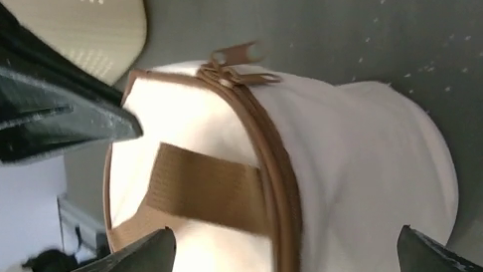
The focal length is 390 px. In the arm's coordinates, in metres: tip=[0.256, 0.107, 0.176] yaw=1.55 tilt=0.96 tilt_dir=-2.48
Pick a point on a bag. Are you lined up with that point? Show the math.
Bag: at (376, 159)
Spot straight below the gripper: (286, 235)
Error right in the picture ≈ 0.001 m
Error up in the picture ≈ 0.024 m
Picture right, in the arm's axes = (cos(yaw), sin(yaw)) = (cos(1.55), sin(1.55)) = (0.021, 1.000)
Picture up, in the arm's axes = (-sin(yaw), cos(yaw)) = (-1.000, 0.021)
Move = error right * picture right + error up * picture up = 0.001 * (0.021, 1.000) + 0.024 * (-1.000, 0.021) = (-0.024, 0.002) m
Target = tip + move = (0.256, 0.107) + (-0.024, 0.002) = (0.232, 0.109) m
Distance to move = sqrt((-0.024)^2 + 0.002^2) = 0.024 m
Lined up (within 0.02 m)? 0.024 >= 0.02, so no
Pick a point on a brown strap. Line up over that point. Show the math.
Brown strap: at (207, 189)
Spot straight below the gripper: (286, 235)
Error right in the picture ≈ -0.027 m
Error up in the picture ≈ 0.016 m
Picture right, in the arm's axes = (cos(yaw), sin(yaw)) = (cos(1.55), sin(1.55)) = (0.021, 1.000)
Picture up, in the arm's axes = (-sin(yaw), cos(yaw)) = (-1.000, 0.021)
Move = error right * picture right + error up * picture up = -0.027 * (0.021, 1.000) + 0.016 * (-1.000, 0.021) = (-0.017, -0.027) m
Target = tip + move = (0.256, 0.107) + (-0.017, -0.027) = (0.239, 0.080) m
Distance to move = sqrt((-0.017)^2 + (-0.027)^2) = 0.032 m
Lined up already (within 0.02 m)? 0.032 >= 0.02, so no
